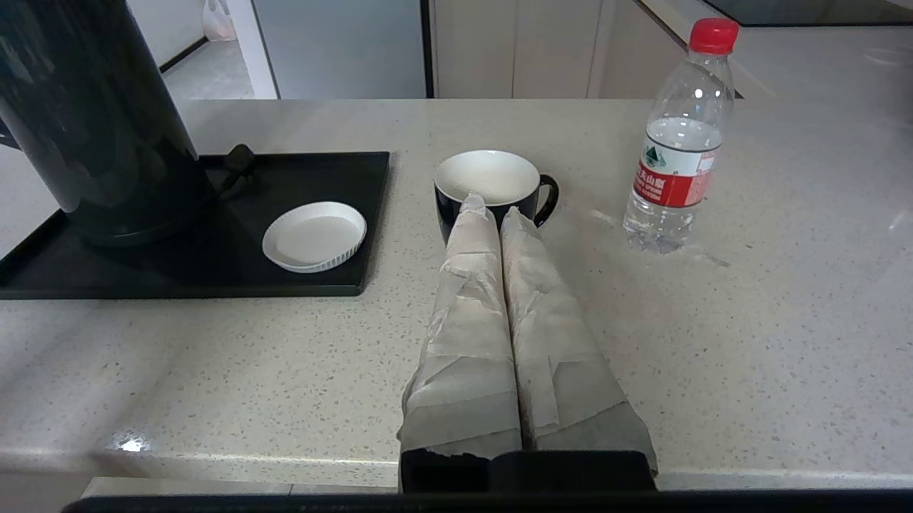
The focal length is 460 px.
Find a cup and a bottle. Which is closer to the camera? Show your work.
Cup: at (493, 181), depth ≈ 43.9 cm
Bottle: at (677, 143), depth ≈ 38.5 cm
Compare the depths: 38.5 < 43.9
Answer: bottle
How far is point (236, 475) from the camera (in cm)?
32.2
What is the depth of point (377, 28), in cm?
163.2
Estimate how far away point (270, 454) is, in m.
0.313
